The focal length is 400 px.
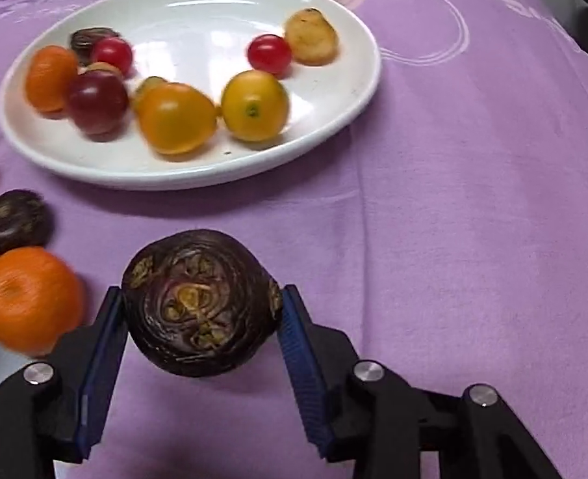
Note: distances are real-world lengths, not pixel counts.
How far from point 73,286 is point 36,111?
0.494 ft

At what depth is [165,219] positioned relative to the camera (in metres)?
0.187

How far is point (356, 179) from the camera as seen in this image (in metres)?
0.204

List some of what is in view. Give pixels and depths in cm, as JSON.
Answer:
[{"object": "dark purple round fruit", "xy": [201, 301], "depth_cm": 10.3}]

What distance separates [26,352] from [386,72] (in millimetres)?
263

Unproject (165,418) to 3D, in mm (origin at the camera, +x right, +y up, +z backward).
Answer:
(-45, -69, -135)

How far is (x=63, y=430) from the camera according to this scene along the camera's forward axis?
6.1cm

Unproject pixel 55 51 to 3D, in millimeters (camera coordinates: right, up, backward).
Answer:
(-145, 117, -196)

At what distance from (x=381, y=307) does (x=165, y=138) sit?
12.9 cm

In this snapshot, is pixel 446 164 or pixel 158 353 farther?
pixel 446 164

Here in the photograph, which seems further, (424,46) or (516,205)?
(424,46)

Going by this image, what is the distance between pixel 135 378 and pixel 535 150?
0.254 metres

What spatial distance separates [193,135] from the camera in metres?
0.188

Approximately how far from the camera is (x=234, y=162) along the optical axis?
164 millimetres

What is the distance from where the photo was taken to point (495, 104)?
23.9 centimetres

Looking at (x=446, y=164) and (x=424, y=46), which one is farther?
(x=424, y=46)

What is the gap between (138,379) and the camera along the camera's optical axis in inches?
5.62

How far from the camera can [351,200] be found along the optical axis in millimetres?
196
